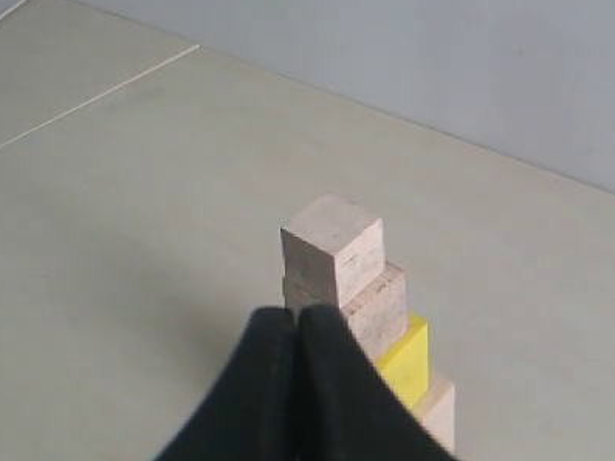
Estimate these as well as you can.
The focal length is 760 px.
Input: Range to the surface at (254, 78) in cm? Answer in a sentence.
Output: The depth of the surface at (254, 78) is 97.9 cm.
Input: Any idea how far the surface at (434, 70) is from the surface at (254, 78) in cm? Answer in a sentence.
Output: distance from the surface at (434, 70) to the surface at (254, 78) is roughly 27.4 cm
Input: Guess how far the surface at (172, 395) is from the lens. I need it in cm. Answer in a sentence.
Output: The estimated depth of the surface at (172, 395) from the camera is 61.5 cm.
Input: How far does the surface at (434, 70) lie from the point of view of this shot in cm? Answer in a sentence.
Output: The camera sees the surface at (434, 70) at a depth of 79.6 cm.
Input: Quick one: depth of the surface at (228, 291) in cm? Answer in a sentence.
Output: From where the picture was taken, the surface at (228, 291) is about 69.3 cm away.
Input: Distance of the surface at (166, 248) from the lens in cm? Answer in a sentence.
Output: Relative to the camera, the surface at (166, 248) sits at a depth of 74.3 cm.
